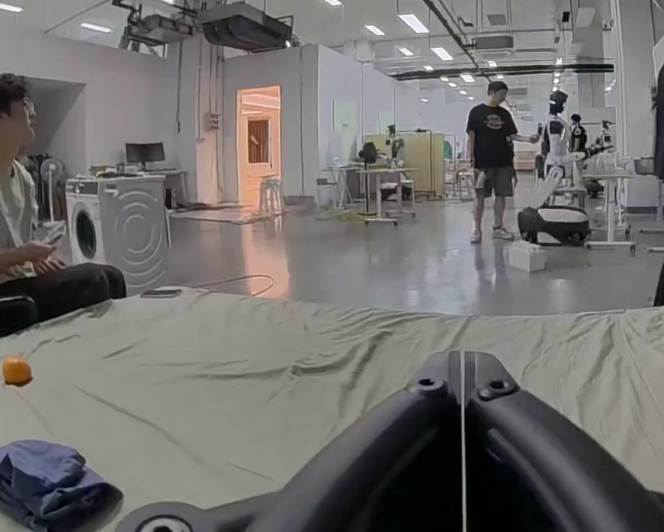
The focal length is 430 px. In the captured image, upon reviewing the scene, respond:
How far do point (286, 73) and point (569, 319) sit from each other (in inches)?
298.05

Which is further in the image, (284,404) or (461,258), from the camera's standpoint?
(461,258)

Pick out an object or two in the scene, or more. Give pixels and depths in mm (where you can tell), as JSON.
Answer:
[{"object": "blue shirt", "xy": [43, 485]}, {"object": "bed", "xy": [248, 385], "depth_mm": 945}]

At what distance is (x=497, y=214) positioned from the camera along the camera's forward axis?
428.8cm

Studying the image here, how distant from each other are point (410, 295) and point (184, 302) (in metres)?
1.852

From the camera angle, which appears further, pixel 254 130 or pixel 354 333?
pixel 254 130

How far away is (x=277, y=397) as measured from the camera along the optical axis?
889 millimetres

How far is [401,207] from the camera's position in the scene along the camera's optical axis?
22.034ft

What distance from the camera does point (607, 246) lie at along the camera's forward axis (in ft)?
11.500

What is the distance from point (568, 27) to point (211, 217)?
7218 mm

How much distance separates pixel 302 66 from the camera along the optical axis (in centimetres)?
732.6

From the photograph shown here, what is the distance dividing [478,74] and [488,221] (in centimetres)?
351.7

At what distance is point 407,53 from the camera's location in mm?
7492

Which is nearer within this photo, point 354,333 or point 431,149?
point 354,333

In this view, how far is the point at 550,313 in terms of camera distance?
2.328 meters

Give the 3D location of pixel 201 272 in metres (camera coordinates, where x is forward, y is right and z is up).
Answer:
(3.985, -1.208, -0.089)

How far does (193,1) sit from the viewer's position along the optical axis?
7274 mm

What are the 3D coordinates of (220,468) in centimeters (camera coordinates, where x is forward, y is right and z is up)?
(67.2, -19.7, -33.0)
